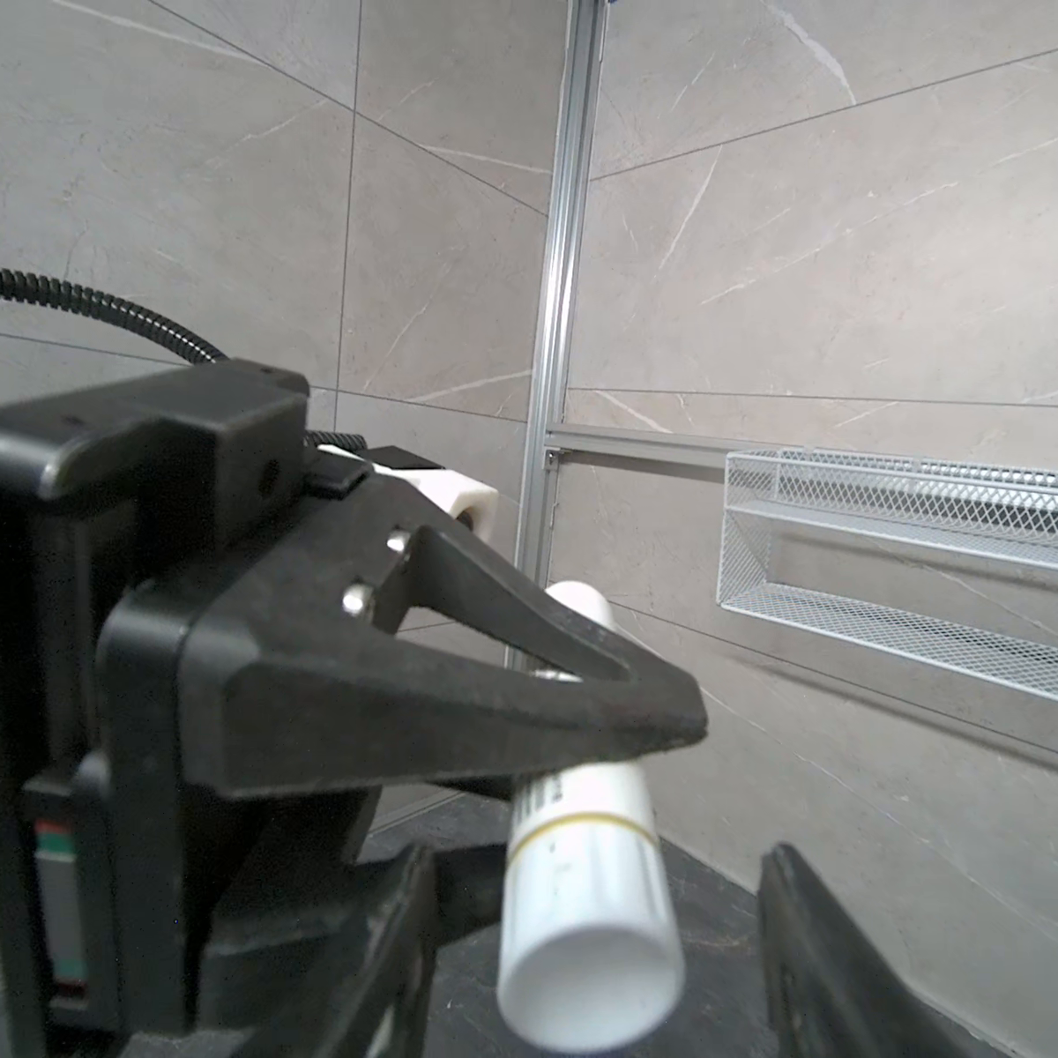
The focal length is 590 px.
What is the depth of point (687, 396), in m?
0.699
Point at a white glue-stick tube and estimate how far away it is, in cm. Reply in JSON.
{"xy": [588, 957], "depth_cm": 7.5}
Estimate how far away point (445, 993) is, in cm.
45.5
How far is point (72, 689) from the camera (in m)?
0.076
